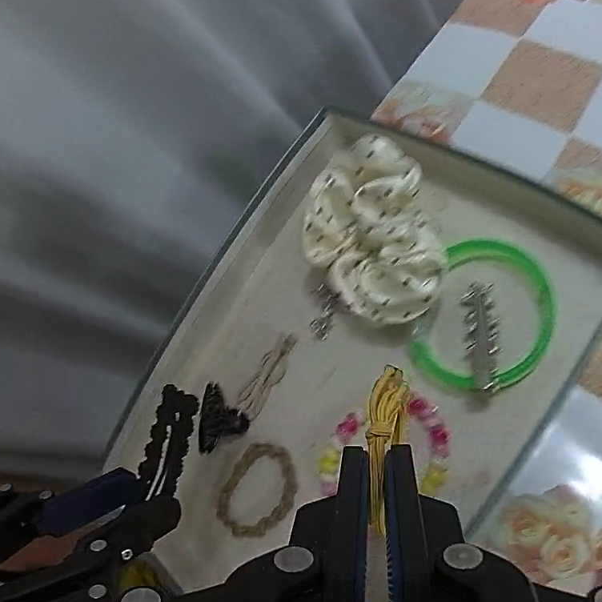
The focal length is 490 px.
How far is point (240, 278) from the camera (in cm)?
31.3
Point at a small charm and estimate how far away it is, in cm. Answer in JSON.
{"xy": [479, 324], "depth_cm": 24.6}
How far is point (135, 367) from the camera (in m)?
0.65
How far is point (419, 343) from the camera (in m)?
0.26
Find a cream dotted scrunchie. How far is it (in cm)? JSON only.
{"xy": [382, 256], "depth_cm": 24.3}
